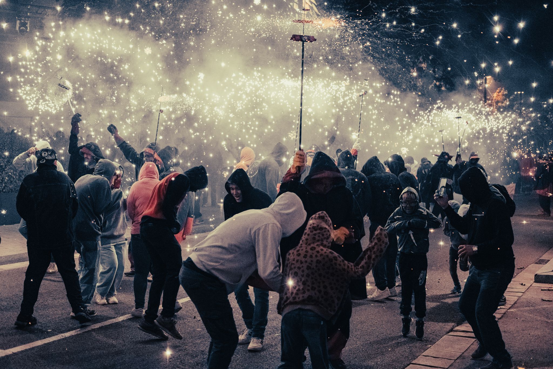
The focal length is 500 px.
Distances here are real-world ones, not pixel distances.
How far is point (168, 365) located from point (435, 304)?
11.8ft

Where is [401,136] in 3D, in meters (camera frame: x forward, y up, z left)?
(28.97, 2.79, -7.32)

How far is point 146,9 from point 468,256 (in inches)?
640

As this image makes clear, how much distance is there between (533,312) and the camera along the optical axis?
5707 millimetres

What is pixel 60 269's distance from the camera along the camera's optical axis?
5.16 meters

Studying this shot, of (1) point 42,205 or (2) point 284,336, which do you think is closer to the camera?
(2) point 284,336

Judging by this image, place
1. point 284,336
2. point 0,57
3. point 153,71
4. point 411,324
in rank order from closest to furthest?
point 284,336
point 411,324
point 153,71
point 0,57

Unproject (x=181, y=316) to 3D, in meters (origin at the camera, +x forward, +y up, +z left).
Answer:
(5.71, -1.51, 1.10)

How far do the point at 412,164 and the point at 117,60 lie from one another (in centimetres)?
1169

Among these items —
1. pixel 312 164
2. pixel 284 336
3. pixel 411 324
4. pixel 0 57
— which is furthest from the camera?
pixel 0 57

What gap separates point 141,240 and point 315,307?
3.33 m

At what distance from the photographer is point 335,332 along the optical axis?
13.4 feet

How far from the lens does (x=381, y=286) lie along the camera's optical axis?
6566 mm

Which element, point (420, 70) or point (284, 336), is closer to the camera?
point (284, 336)

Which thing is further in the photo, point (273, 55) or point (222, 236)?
point (273, 55)

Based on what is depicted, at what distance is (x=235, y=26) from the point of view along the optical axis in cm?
1848

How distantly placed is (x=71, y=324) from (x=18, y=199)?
4.64 feet

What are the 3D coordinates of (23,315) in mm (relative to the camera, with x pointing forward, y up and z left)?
(5000, -1322, 2550)

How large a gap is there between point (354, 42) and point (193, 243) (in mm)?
15666

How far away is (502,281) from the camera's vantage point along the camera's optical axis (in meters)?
4.03

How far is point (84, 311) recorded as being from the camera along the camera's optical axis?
5234mm

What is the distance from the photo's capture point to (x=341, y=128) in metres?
24.1

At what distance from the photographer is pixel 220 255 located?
3260mm
